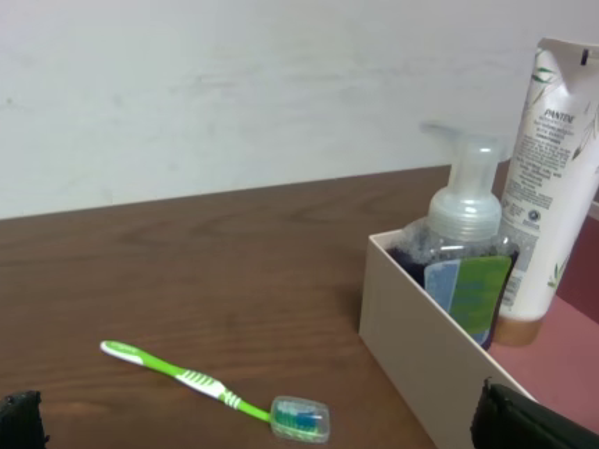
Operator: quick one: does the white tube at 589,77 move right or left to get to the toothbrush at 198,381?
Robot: left
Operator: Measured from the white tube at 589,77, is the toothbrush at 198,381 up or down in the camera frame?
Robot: down
